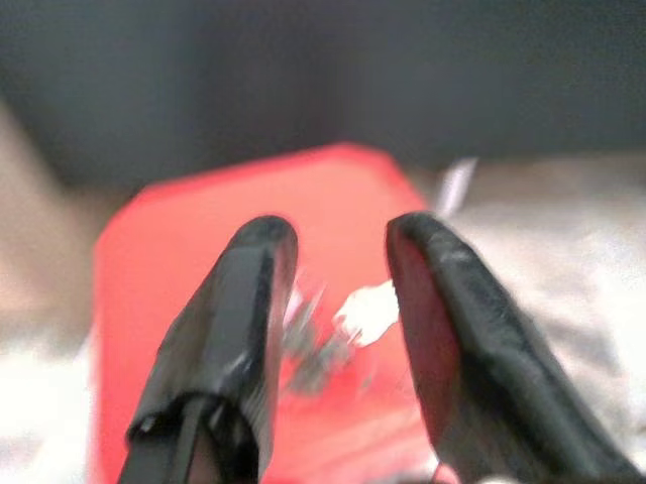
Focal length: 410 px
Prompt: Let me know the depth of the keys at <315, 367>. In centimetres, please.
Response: 24.0 centimetres

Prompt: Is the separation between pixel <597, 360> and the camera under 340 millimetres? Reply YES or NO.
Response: NO

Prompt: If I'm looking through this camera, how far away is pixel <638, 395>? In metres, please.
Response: 0.691 metres

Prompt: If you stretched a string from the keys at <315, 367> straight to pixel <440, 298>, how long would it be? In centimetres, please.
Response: 19.0 centimetres

